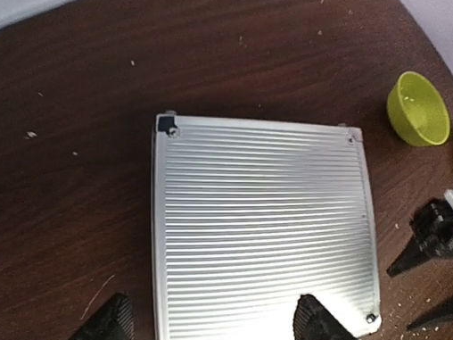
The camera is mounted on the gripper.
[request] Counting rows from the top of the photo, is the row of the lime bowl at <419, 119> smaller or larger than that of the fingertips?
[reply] smaller
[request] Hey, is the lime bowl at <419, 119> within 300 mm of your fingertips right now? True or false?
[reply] false
